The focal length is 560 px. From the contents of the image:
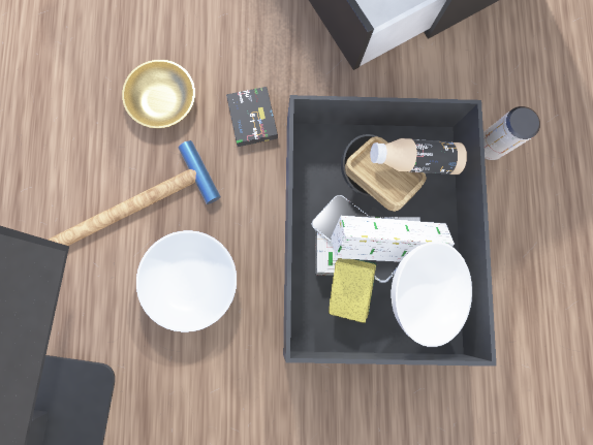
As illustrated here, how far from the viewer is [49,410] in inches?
34.41

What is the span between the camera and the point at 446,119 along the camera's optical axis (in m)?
0.943

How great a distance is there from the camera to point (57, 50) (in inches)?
38.19

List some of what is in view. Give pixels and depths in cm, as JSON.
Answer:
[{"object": "sponge", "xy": [352, 289], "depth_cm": 85.9}, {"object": "tray", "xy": [382, 178], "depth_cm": 86.9}, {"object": "box", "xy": [252, 117], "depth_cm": 94.4}]

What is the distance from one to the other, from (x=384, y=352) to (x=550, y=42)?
0.639 m

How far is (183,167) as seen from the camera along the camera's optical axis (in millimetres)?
951

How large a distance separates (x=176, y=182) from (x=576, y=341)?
0.714 meters

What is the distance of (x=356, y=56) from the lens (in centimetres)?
93.4

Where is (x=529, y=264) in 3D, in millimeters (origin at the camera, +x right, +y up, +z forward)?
(394, -71, 959)

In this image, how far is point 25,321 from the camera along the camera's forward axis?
0.708 metres

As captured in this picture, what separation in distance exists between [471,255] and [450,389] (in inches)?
8.71

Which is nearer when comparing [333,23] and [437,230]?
[437,230]

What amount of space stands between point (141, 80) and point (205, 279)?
0.366 meters

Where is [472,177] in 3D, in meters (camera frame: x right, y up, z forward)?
(0.279, 0.073, 0.890)

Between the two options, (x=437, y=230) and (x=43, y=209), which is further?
(x=43, y=209)

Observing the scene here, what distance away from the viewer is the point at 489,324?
82.3cm

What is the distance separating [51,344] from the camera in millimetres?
898
